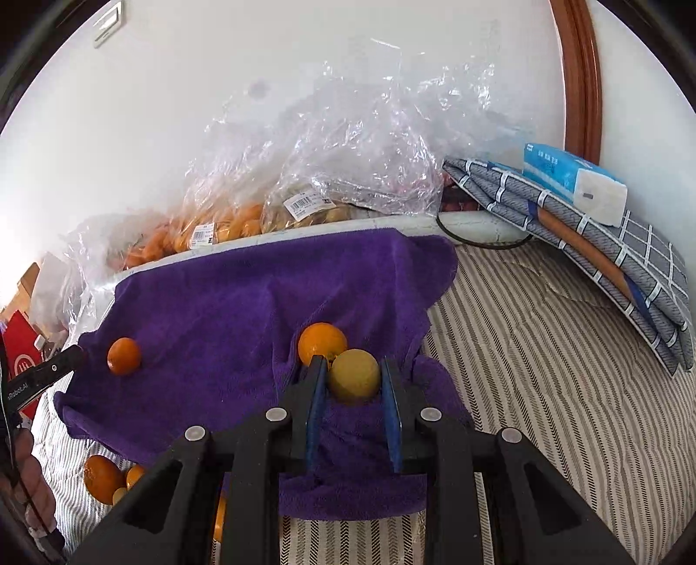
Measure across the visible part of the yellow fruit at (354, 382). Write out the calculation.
Actual size: about 2.3 cm
Edges: (354, 349), (354, 403)
Size in pixels = 403 - 349 = 54 px
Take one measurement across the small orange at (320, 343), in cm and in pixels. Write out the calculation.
Actual size: about 3.0 cm
Edges: (302, 363), (336, 327)
Size in pixels = sqrt((336 - 302)^2 + (363 - 327)^2) = 50 px
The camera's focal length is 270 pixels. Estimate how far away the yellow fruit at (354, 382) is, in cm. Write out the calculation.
Distance = focal length * actual size / size in pixels = 270 * 2.3 / 54 = 11.5 cm
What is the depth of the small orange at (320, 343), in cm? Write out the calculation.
Distance = focal length * actual size / size in pixels = 270 * 3.0 / 50 = 16.2 cm
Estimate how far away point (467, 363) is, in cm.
16.2
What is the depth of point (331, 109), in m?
0.270
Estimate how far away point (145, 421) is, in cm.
15.0
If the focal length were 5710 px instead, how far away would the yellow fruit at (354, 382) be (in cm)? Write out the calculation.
Distance = focal length * actual size / size in pixels = 5710 * 2.3 / 54 = 243.2 cm
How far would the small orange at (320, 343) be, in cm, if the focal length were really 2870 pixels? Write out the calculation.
Distance = focal length * actual size / size in pixels = 2870 * 3.0 / 50 = 172.2 cm
